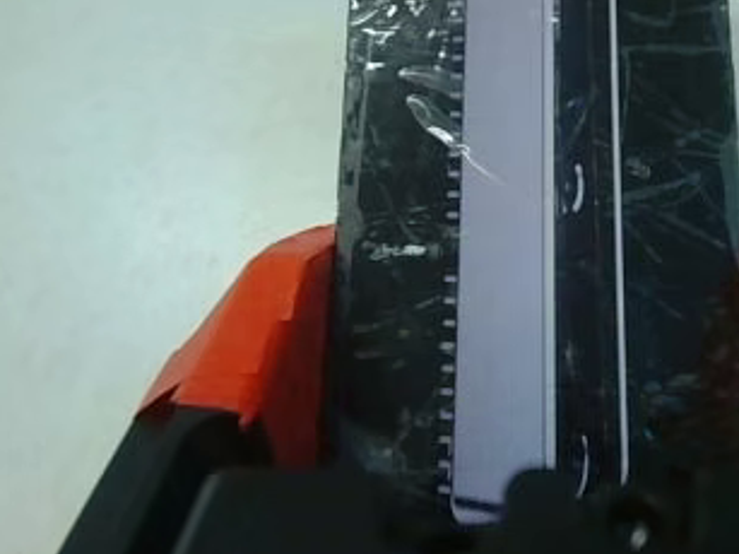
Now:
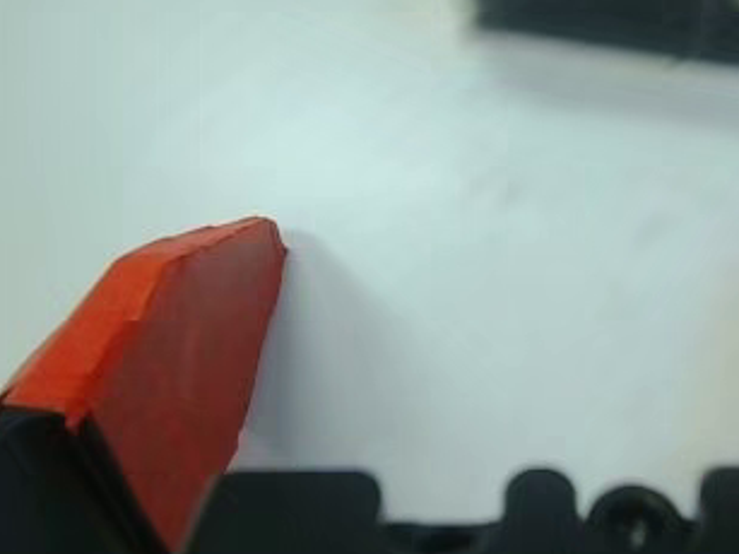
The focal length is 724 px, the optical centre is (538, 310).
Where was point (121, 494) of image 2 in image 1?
on the gripper
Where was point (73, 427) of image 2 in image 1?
on the gripper
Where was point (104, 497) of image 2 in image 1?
on the gripper
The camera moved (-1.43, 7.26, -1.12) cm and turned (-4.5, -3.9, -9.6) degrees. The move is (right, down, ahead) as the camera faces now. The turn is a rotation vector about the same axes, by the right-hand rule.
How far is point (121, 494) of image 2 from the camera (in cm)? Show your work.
Match in image 1: it moves with the camera, so can't triangulate
Depth by eye: about 7.9 cm
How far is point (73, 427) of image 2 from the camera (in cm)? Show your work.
Match in image 1: it moves with the camera, so can't triangulate
Depth by eye: about 7.3 cm
